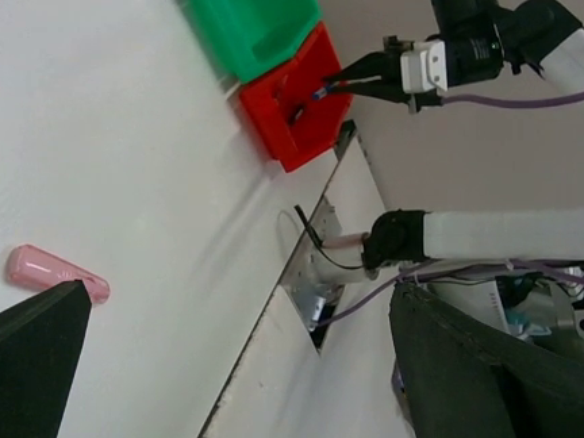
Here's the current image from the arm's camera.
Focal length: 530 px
Looking at this photo, what's the depth of the spot at pixel 449,47, in meters? Just the number.
0.628

Q: distance between the spot at pixel 318,245 and the spot at pixel 248,329, in meters? Just the number.
0.188

How far is the spot at pixel 150,122 from the spot at pixel 449,47, in meters? Just the number.
0.357

Estimate depth: the spot at pixel 448,271. In meters, please. Just the number.
1.021

The spot at pixel 248,329 and the spot at pixel 150,122: which is further from the camera?
spot at pixel 248,329

